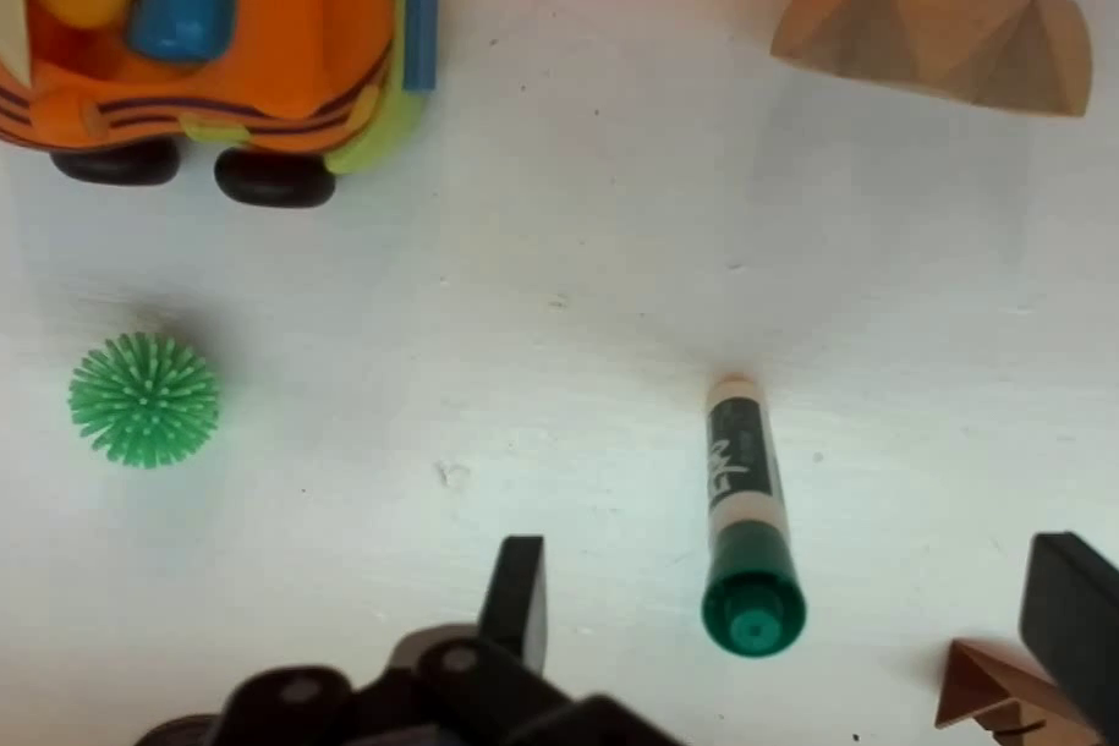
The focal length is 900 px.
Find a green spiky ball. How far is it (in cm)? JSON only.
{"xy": [146, 393], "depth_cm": 24.3}
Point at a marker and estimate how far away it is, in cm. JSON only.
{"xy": [755, 607], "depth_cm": 15.0}
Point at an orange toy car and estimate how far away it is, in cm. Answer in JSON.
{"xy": [292, 81], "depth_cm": 18.3}
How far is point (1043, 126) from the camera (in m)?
0.228
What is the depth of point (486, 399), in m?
0.266
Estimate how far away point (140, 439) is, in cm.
24.5
